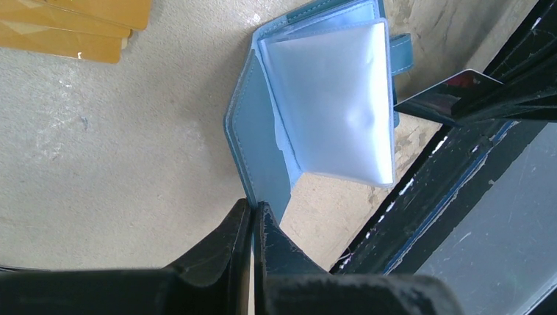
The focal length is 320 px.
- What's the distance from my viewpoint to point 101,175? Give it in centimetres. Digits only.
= 17.1
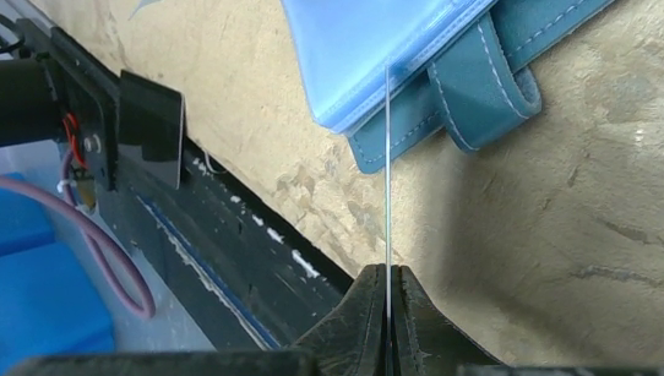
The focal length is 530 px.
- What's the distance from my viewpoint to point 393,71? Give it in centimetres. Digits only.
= 13.2
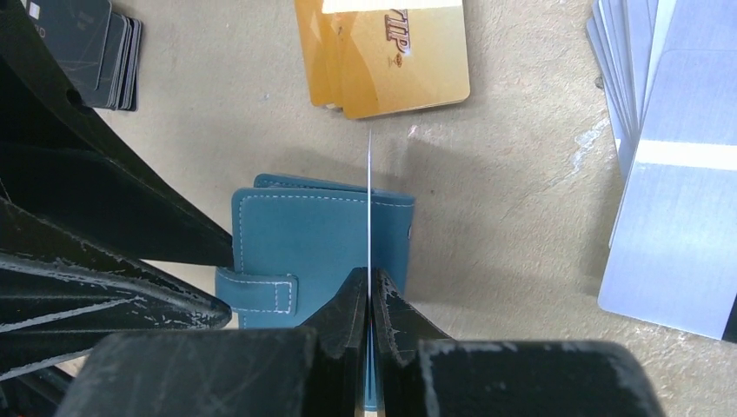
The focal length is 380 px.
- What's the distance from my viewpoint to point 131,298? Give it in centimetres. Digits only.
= 11.9
